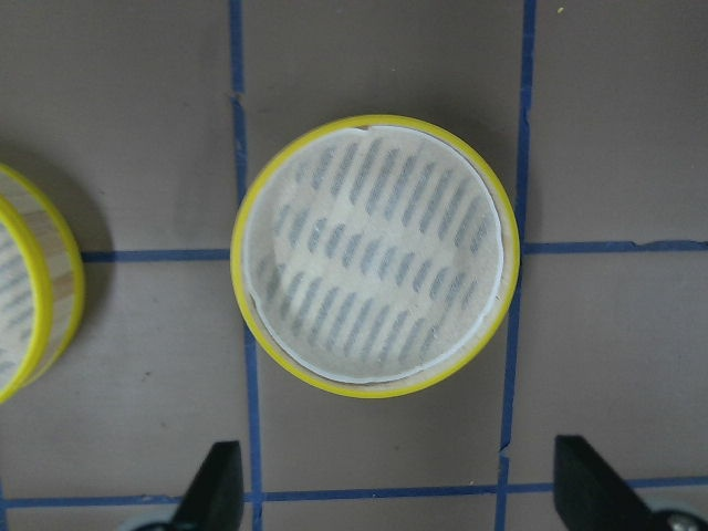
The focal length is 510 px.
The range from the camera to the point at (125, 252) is 444 millimetres.
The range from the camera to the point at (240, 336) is 466 millimetres.
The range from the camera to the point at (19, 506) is 490 millimetres.
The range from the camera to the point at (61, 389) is 467 millimetres.
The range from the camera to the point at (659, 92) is 430 millimetres.
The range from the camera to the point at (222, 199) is 441 millimetres.
